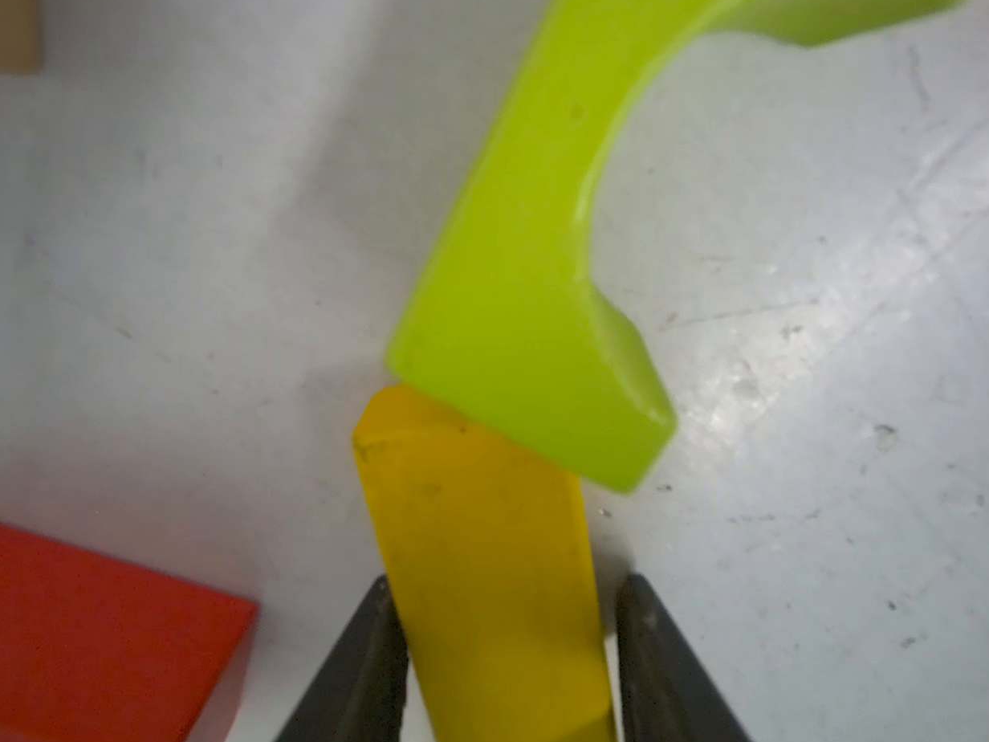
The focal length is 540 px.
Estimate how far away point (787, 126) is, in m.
0.072
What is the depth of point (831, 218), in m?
0.075
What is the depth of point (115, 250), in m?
0.079
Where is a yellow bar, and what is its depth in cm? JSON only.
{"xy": [475, 510], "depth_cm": 7.5}
